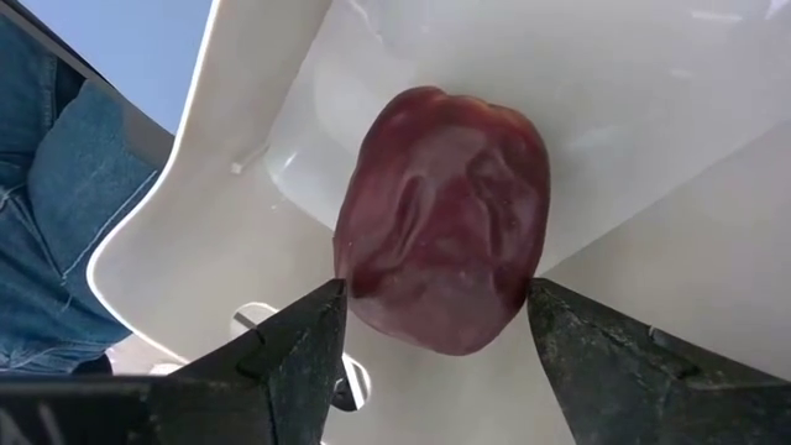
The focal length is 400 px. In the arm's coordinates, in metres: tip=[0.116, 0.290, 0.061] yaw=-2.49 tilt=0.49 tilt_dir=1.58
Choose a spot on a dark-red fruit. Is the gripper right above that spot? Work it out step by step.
Dark-red fruit: pixel (441, 216)
Where the gripper would land: (438, 284)
Offset right in the image: about -0.003 m
Offset up in the image: about 0.015 m
Image right, in the arm's axes = (cos(yaw), sin(yaw)) = (cos(-2.49), sin(-2.49)) = (-0.795, -0.606)
Image up, in the arm's axes = (-sin(yaw), cos(yaw)) = (0.606, -0.795)
Move = offset right * image right + offset up * image up = -0.003 * (-0.795, -0.606) + 0.015 * (0.606, -0.795) = (0.011, -0.010) m
Goal = tip + move = (0.116, 0.290) + (0.011, -0.010) = (0.127, 0.280) m
Distance to move = sqrt(0.011^2 + (-0.010)^2) = 0.015 m
Lined up (within 0.02 m)? 0.015 < 0.02, so yes
